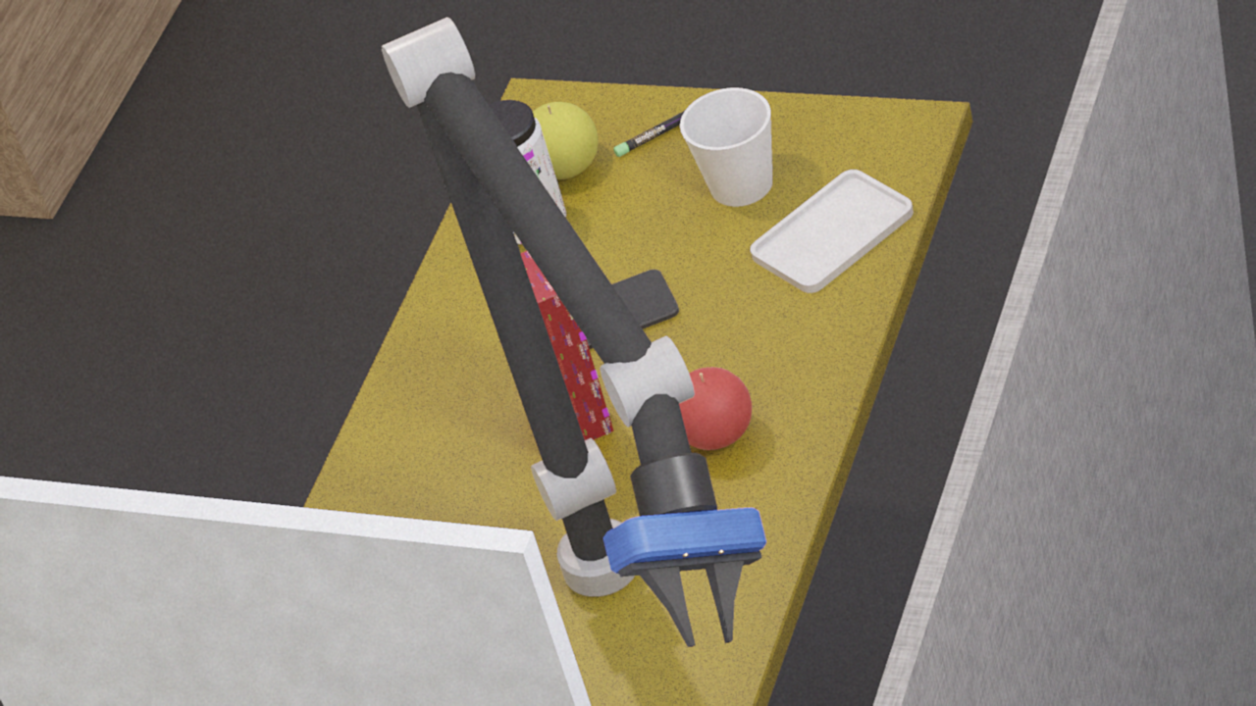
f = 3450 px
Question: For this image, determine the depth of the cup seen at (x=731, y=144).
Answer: Roughly 3.47 metres

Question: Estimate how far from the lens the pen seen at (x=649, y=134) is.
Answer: Roughly 3.54 metres

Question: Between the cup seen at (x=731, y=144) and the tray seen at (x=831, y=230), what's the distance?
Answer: Roughly 0.16 metres

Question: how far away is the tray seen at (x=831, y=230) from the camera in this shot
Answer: Roughly 3.39 metres

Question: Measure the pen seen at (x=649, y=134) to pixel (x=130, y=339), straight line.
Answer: Roughly 1.32 metres

